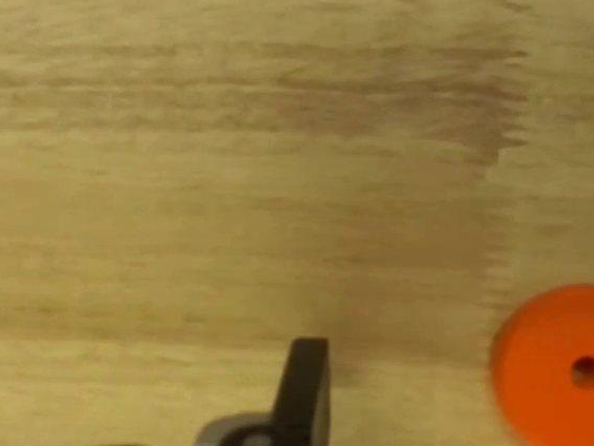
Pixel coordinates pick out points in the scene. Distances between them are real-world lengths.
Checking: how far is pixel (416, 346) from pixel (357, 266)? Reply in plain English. Between pixel (416, 346) and pixel (357, 266), the distance is 0.022 m.
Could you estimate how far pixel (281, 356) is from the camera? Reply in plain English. Pixel (281, 356) appears at a camera distance of 0.169 m.
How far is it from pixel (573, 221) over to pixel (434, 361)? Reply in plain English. The estimated distance from pixel (434, 361) to pixel (573, 221) is 0.043 m.
